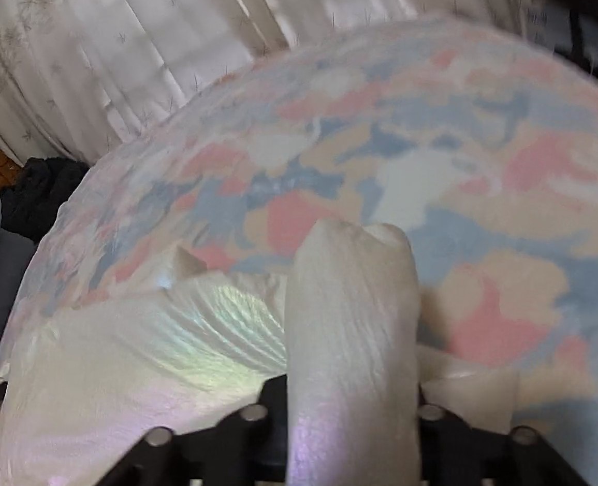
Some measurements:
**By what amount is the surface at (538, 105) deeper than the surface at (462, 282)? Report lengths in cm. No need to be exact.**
Roughly 7cm

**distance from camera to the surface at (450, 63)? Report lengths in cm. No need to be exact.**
Roughly 39cm

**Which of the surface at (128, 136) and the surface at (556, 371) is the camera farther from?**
The surface at (128, 136)

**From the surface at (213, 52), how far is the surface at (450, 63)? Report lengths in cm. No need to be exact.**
Roughly 90cm

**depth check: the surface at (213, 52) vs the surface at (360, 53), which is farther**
The surface at (213, 52)

